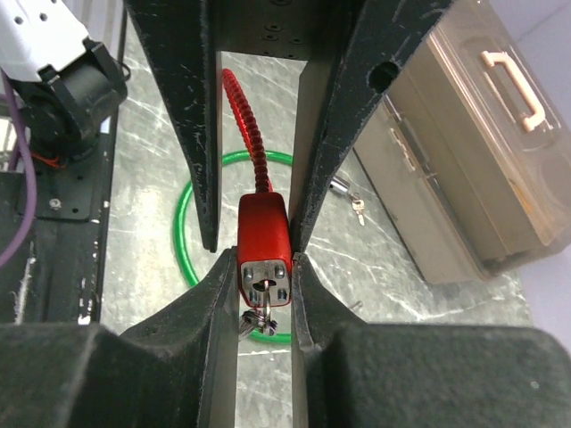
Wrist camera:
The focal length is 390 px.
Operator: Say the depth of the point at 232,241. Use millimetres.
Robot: 500 millimetres.
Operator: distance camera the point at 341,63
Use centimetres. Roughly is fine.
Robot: 10 centimetres.
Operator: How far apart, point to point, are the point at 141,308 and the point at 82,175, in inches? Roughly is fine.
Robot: 7 inches.
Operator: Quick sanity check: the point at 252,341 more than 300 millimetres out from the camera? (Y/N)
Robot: Y.
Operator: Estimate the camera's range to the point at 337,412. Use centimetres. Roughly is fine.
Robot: 4 centimetres.
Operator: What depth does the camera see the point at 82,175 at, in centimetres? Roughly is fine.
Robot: 44 centimetres.
